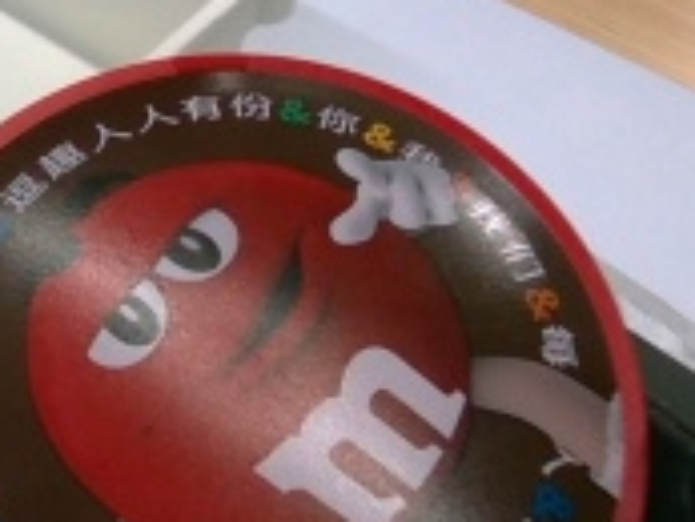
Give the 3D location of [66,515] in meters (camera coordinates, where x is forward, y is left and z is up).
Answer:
(0.067, 0.023, -0.021)

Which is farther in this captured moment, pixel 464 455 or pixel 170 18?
pixel 170 18

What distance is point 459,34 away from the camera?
34.9cm

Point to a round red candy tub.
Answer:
[247, 431]

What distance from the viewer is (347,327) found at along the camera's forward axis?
0.264 feet

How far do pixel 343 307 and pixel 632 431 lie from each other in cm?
2.6

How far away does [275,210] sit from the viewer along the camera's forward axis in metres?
0.084

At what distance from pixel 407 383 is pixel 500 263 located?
15mm

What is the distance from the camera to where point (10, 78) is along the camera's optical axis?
11.83 inches

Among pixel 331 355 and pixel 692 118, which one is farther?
pixel 692 118

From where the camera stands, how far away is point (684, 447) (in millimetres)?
79

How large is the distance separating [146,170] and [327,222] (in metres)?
0.018

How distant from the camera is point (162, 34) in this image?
0.288 meters

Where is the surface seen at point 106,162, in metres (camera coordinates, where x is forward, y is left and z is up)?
(0.082, 0.023, 0.010)

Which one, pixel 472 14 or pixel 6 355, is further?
pixel 472 14

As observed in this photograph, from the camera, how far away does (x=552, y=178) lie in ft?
1.026

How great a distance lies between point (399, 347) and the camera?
3.17 inches
